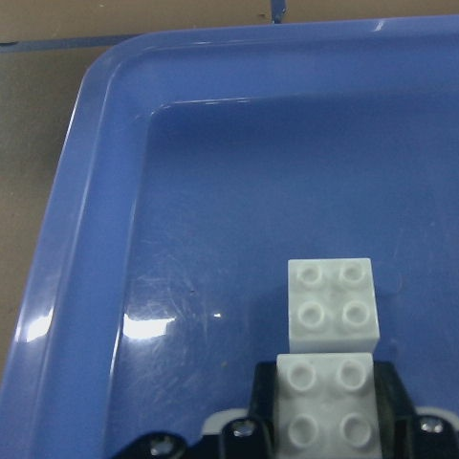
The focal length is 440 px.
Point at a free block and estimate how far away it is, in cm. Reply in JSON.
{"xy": [331, 300], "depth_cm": 16.4}
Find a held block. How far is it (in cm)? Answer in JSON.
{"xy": [327, 405], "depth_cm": 13.8}
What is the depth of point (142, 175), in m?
0.223
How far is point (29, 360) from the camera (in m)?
0.146
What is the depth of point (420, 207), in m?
0.208
